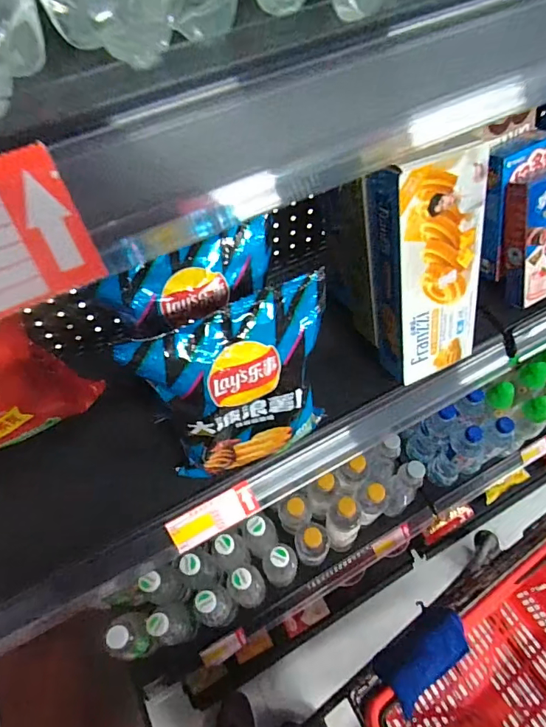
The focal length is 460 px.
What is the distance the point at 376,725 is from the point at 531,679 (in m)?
0.435

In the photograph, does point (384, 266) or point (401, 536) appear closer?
point (384, 266)

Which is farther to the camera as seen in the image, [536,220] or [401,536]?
[401,536]

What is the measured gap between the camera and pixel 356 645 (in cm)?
120.7

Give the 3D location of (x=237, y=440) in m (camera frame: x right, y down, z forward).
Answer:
(-0.032, 0.069, 0.412)

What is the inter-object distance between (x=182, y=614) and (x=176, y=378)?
625 millimetres

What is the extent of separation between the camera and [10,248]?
126mm

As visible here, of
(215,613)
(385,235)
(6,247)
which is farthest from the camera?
(215,613)

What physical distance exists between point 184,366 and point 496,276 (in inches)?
16.56

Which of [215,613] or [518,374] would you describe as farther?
[518,374]

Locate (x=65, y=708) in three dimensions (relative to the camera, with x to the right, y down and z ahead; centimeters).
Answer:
(-38.0, 63.2, 83.9)

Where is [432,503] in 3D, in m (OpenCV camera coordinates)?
(0.344, 0.301, 0.986)

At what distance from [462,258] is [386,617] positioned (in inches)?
43.32

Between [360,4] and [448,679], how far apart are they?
38.32 inches

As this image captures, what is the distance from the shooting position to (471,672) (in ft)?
2.641

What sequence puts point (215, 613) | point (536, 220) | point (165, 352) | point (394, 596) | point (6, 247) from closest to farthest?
point (6, 247), point (165, 352), point (536, 220), point (215, 613), point (394, 596)

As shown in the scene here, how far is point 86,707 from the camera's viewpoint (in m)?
0.872

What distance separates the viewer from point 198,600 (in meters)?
0.712

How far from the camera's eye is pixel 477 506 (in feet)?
4.131

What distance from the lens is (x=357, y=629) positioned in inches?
48.03

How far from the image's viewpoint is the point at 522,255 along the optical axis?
1.715ft

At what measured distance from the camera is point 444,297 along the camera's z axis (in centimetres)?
44.9

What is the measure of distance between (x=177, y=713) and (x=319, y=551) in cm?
64.4
